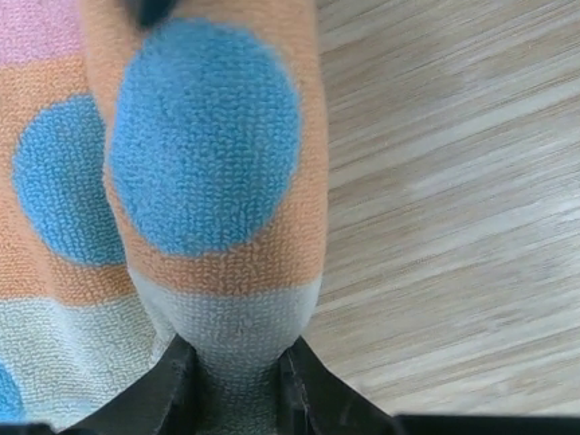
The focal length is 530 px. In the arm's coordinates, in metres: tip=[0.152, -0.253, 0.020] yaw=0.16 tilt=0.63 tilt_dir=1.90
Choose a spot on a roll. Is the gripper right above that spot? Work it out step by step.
Roll: at (208, 128)
Where the gripper would land: (243, 342)
Error right in the picture ≈ -0.001 m
Error up in the picture ≈ 0.058 m
Picture right, in the arm's axes = (cos(yaw), sin(yaw)) = (cos(0.16), sin(0.16)) = (0.987, 0.159)
Picture up, in the arm's axes = (-sin(yaw), cos(yaw)) = (-0.159, 0.987)
Move = error right × picture right + error up × picture up = -0.001 × (0.987, 0.159) + 0.058 × (-0.159, 0.987) = (-0.010, 0.057) m
Goal = tip + move = (0.152, -0.253) + (-0.010, 0.057) = (0.142, -0.196) m
Length of the move = √((-0.010)² + 0.057²) = 0.058 m
Lined up (within 0.02 m)? 0.058 ≥ 0.02, so no
